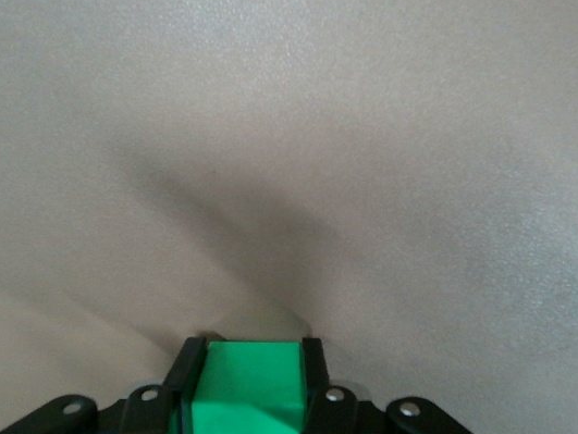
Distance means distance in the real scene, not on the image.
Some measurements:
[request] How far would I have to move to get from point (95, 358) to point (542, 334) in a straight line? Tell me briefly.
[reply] It's about 167 mm.
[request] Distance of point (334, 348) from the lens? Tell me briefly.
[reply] The depth is 155 mm.
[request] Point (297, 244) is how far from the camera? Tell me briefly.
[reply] Close to 148 mm.
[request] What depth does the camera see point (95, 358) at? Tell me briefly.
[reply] About 164 mm from the camera.
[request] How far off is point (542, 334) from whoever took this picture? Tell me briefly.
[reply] Maybe 148 mm.
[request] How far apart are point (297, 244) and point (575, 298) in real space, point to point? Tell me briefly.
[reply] Straight line: 96 mm.
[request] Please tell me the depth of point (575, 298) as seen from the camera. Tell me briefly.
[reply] Estimated at 145 mm.
